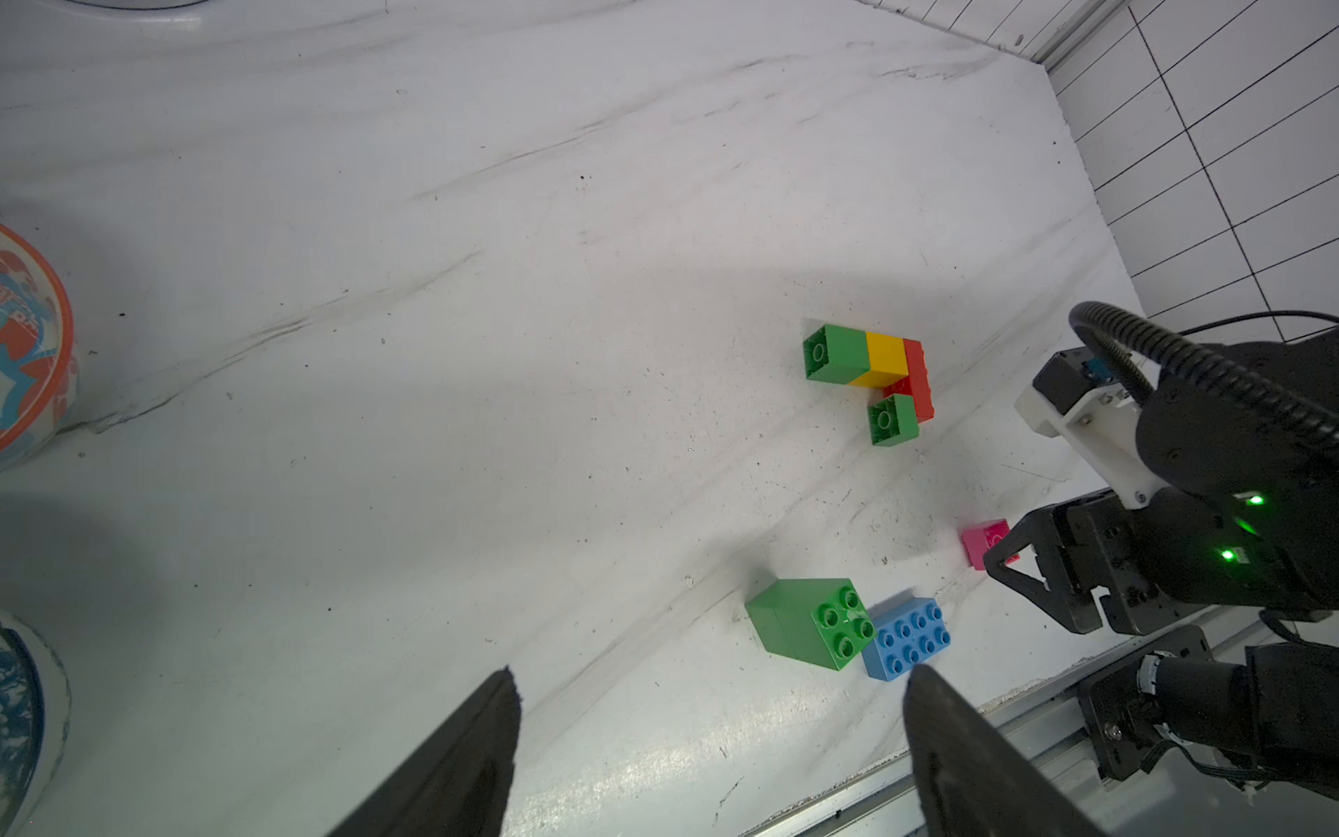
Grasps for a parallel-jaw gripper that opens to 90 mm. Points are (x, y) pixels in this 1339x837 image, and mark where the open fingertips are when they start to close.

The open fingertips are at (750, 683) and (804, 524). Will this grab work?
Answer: No

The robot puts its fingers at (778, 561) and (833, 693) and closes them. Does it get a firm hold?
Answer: Yes

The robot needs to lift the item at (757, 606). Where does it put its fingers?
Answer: [[810, 552], [817, 692]]

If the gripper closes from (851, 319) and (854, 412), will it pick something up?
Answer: Yes

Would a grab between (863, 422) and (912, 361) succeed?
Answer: Yes

